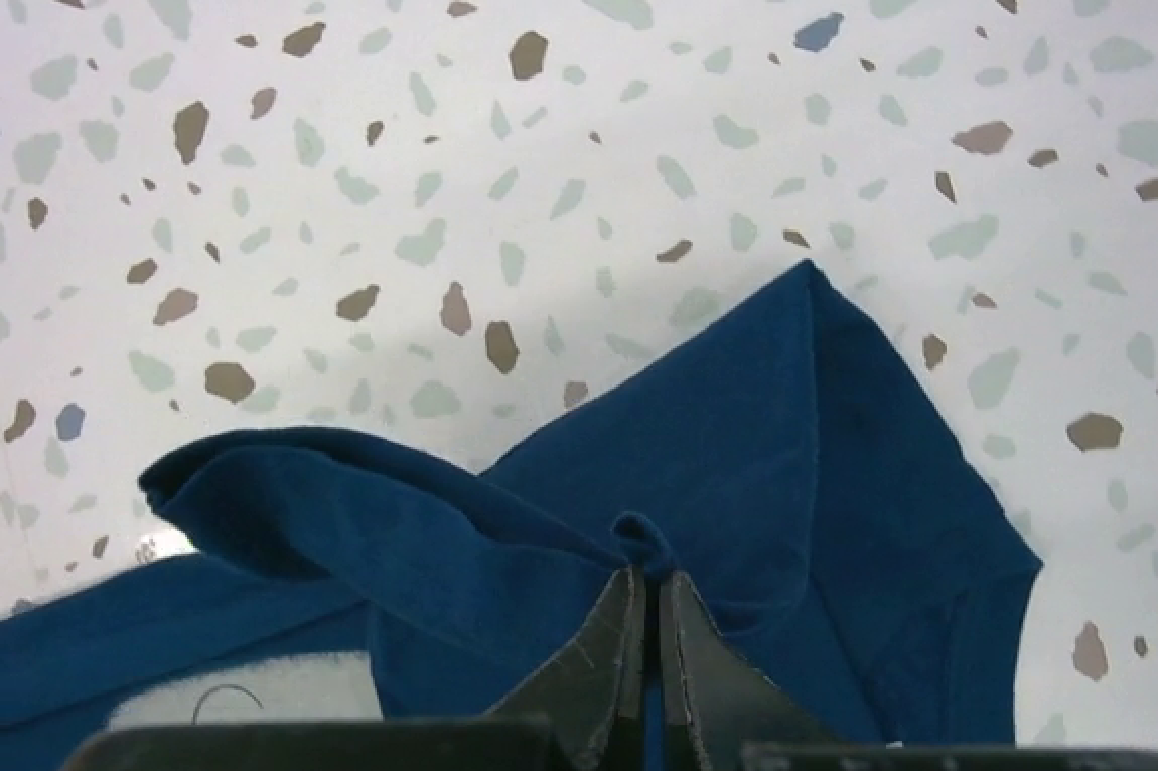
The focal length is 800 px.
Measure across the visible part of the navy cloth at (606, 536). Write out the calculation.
Physical size ≈ 36.0 cm
Edges: (53, 602), (989, 492)
Size in the image = √((989 − 53)² + (602 − 492)²) = 942 px
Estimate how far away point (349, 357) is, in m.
0.310
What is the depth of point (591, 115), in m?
0.301
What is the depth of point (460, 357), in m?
0.306
